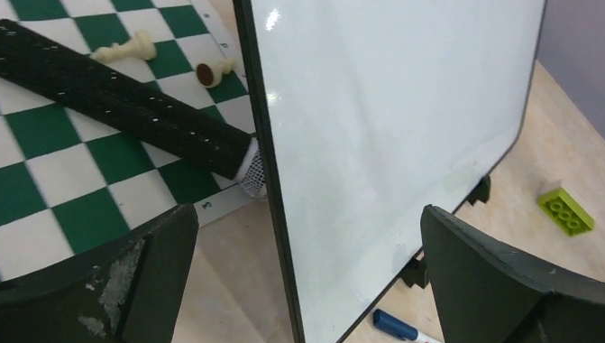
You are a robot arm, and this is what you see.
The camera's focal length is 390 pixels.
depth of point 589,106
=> About 74.6 cm.
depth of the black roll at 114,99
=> About 27.2 cm.
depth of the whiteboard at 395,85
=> About 23.4 cm.
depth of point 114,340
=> About 8.9 cm.
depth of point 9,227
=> About 23.7 cm.
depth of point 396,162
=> About 26.6 cm.
